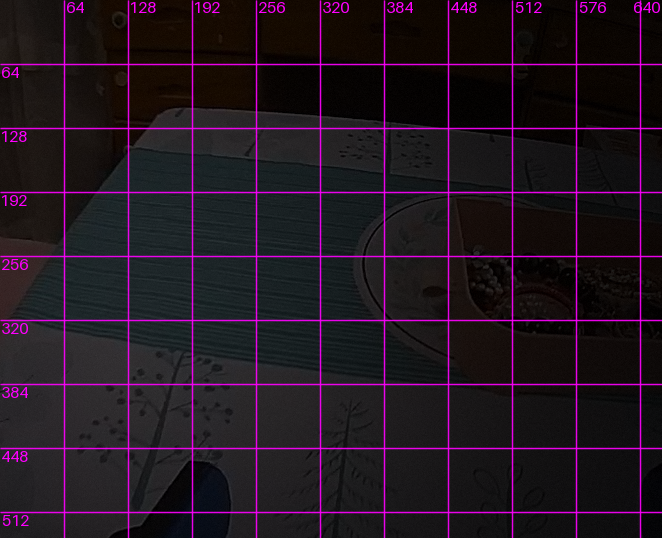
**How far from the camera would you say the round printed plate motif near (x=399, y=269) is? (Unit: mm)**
414 mm.

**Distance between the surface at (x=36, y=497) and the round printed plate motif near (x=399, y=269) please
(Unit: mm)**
Approximately 275 mm.

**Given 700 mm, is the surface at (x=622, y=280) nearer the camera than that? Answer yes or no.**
yes

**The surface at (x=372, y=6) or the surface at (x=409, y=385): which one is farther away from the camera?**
The surface at (x=372, y=6) is further.

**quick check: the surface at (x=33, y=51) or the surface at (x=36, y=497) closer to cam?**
The closer one is the surface at (x=36, y=497).

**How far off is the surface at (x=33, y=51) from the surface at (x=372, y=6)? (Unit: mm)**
approx 670 mm

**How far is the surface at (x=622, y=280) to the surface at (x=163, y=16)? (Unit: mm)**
Just about 962 mm.

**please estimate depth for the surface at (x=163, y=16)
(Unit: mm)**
Its depth is about 1035 mm.

